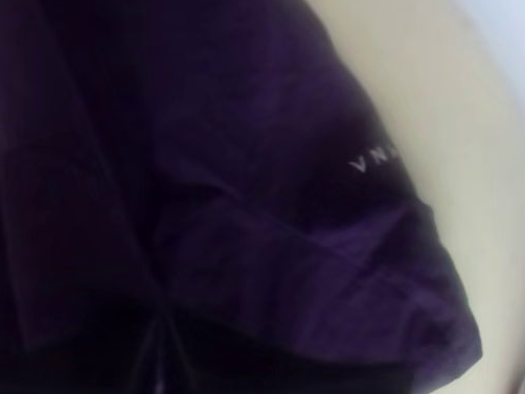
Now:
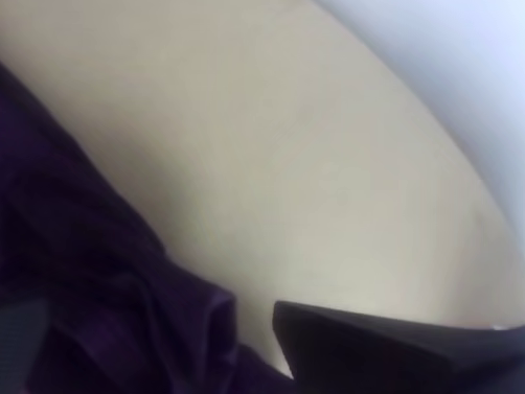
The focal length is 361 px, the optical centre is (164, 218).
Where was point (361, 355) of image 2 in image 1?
on the gripper
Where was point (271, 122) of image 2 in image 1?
[454, 98]
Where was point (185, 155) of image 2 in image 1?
[402, 85]
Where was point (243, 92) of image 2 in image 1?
[438, 66]
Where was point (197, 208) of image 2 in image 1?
[408, 129]
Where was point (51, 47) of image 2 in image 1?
out of view
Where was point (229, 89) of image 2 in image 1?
[430, 59]
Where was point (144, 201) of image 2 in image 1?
[372, 102]
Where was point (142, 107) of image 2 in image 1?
[373, 33]
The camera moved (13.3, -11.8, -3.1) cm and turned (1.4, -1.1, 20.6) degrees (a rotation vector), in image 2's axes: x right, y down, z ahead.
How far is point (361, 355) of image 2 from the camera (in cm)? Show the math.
In image 1: it moves with the camera, so can't triangulate
Depth ≈ 6.0 cm
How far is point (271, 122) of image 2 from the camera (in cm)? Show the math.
In image 1: (454, 98)
Lens distortion: too large to triangulate
Depth ≈ 26.7 cm
